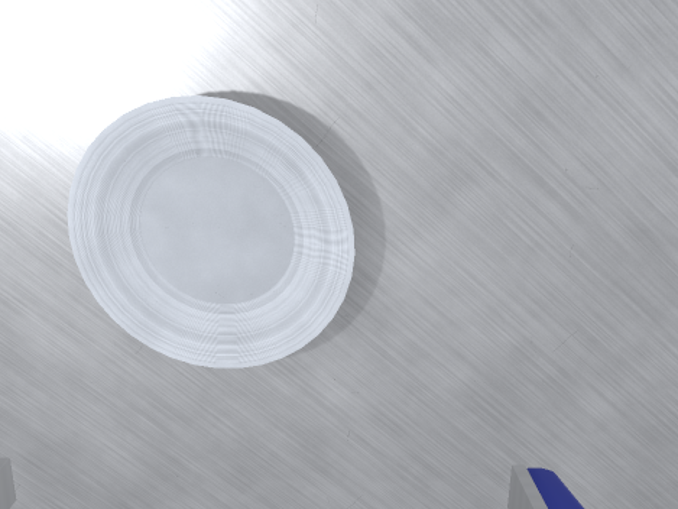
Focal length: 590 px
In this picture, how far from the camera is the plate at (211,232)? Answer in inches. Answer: 13.2 inches
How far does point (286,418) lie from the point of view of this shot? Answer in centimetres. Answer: 39.0 centimetres
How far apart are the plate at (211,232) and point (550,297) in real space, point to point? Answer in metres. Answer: 0.196 metres
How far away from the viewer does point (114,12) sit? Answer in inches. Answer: 11.7 inches
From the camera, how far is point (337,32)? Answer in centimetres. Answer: 29.2 centimetres
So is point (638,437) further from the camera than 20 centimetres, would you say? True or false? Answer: true
